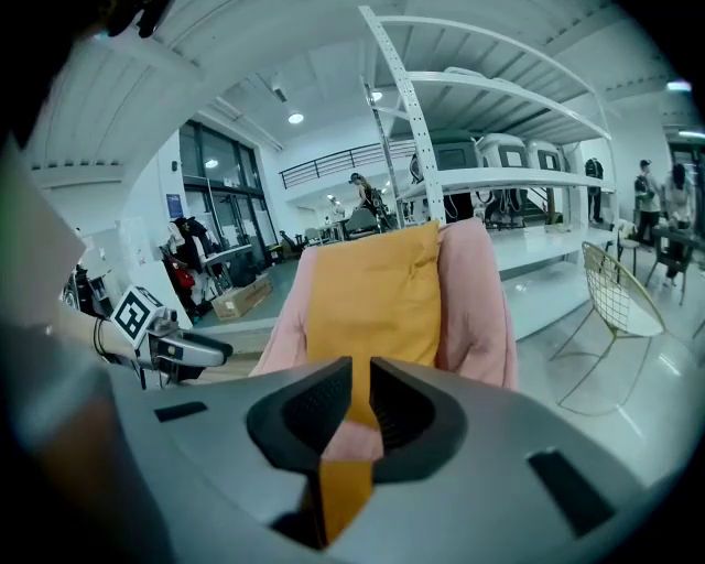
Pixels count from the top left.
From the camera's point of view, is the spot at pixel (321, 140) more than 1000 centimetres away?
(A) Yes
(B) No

B

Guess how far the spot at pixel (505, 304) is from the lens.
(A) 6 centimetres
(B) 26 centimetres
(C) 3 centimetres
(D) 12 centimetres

B

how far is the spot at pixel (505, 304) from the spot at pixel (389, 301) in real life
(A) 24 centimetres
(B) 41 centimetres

A

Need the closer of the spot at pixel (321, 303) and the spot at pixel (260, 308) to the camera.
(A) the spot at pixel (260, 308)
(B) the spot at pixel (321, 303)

B

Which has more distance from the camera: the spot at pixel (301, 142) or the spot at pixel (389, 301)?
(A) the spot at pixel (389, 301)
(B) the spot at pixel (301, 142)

B

